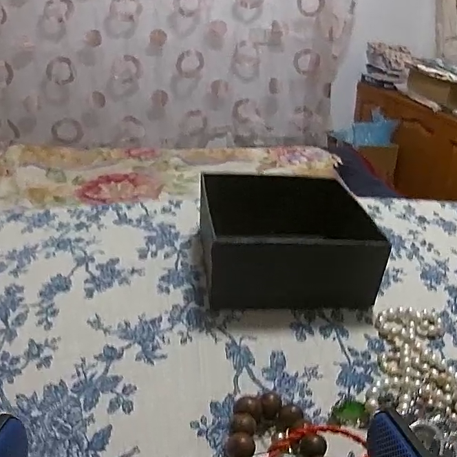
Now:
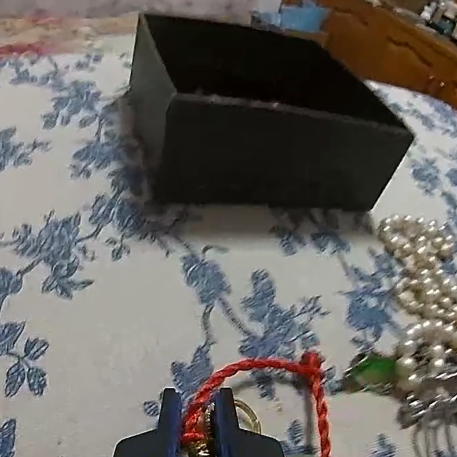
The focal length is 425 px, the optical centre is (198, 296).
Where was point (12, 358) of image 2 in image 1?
[113, 394]
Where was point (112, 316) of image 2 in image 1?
[177, 375]
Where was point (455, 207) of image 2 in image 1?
[456, 296]
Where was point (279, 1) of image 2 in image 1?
[352, 118]
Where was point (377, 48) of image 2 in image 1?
[443, 154]
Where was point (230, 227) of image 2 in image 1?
[261, 324]
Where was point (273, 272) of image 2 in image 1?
[286, 351]
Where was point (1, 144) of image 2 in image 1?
[109, 269]
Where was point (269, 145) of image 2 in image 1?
[282, 267]
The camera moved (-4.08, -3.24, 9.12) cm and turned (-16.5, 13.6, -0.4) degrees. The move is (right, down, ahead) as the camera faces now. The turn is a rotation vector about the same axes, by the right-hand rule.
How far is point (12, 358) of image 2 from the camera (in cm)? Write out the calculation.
In image 1: (113, 394)
Lens distortion: too large to triangulate
Depth: about 13.4 cm
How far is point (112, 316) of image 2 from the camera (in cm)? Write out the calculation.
In image 1: (177, 375)
Lens distortion: small
Without the rotation = (177, 375) rotated by (16.5, -13.6, 0.4) degrees = (73, 251)
Disparity in y = 251 - 316 = -65 px
Pixels from centre = 251 - 296 = -45 px
Depth = (focal length * move down - pixels from centre * move ahead) / disparity = (425 * (-3.24) - (-45) * 9.12) / (-65) = (-1377 - (-410.4)) / (-65) = -966.6 / (-65) = 14.9 cm
